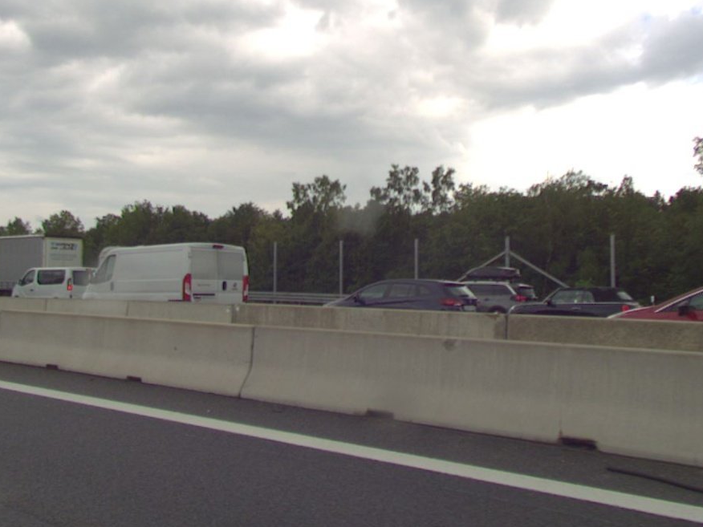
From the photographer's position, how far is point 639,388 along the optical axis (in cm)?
638

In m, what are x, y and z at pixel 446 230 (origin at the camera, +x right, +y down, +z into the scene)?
(9.37, -3.15, 79.90)

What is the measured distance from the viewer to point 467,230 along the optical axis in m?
70.7

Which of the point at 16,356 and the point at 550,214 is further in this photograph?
the point at 550,214

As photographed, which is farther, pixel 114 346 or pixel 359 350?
pixel 114 346

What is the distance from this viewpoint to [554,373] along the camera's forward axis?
680 centimetres

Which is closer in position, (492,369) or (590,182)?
(492,369)

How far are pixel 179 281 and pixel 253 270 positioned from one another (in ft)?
6.50

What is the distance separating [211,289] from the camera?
61.1ft

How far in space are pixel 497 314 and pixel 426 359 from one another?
4.66 m

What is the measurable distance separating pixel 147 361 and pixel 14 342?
3437mm

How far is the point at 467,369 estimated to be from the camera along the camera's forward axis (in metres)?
7.34

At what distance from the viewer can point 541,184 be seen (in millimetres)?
75861

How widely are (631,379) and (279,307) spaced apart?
919cm

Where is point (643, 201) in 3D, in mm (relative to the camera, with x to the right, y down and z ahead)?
(24865, -5123, 69544)

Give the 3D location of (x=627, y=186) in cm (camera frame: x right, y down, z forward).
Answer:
(2363, -646, 6990)

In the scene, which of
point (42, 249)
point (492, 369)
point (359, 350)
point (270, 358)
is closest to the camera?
point (492, 369)

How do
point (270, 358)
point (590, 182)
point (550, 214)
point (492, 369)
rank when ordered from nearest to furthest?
point (492, 369) < point (270, 358) < point (550, 214) < point (590, 182)

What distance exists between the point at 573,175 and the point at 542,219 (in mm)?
4868

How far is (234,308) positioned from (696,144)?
54291 mm

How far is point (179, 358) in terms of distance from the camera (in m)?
9.85

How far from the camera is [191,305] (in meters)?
16.5

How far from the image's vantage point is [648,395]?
20.6 ft
